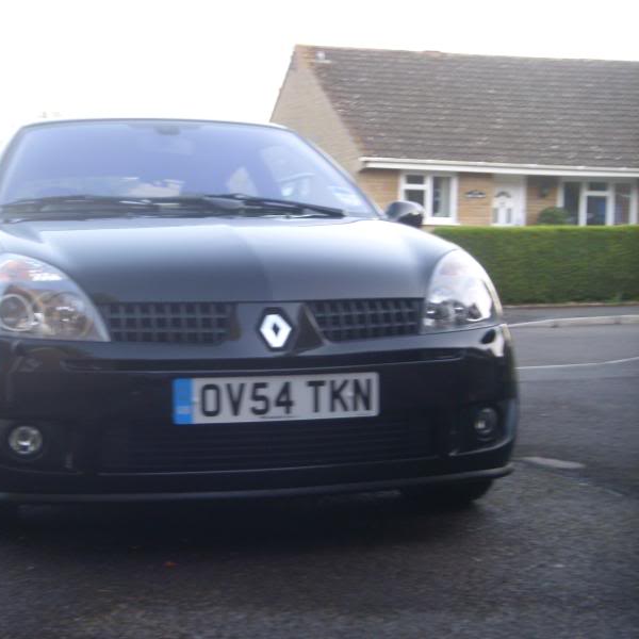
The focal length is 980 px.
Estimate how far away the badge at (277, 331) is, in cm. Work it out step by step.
Edges: (274, 312), (274, 350)
Real size ≈ 9.3 cm
Apparent size = 350 - 312 = 38 px
Depth = focal length * real size / apparent size = 980 * 9.3 / 38 = 239.8 cm
